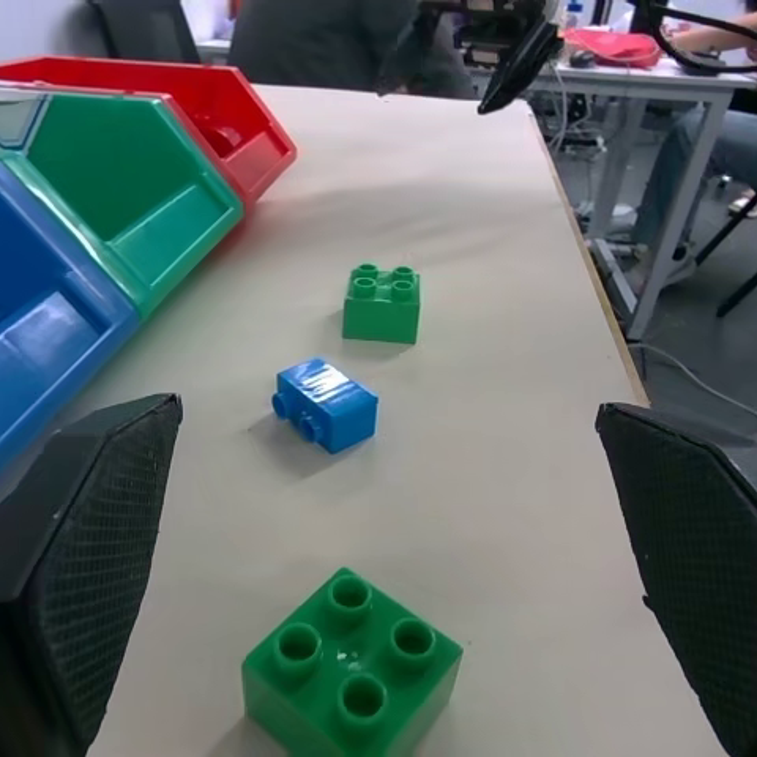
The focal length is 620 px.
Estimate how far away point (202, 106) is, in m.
0.409
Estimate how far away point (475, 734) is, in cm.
13.6
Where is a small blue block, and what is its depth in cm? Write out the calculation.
Position in the image: (327, 406)
Endpoints: (277, 375), (369, 436)
Span in the image = √((369 − 277)² + (436 − 375)²) = 110 px
True span ≈ 3.8 cm
Depth = focal length × true span / span in the image = 620 × 3.8 / 110 = 21.4 cm
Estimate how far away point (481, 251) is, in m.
0.356
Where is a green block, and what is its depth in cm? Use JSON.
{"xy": [352, 678], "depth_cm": 11.5}
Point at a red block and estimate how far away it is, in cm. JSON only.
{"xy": [212, 98], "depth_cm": 40.4}
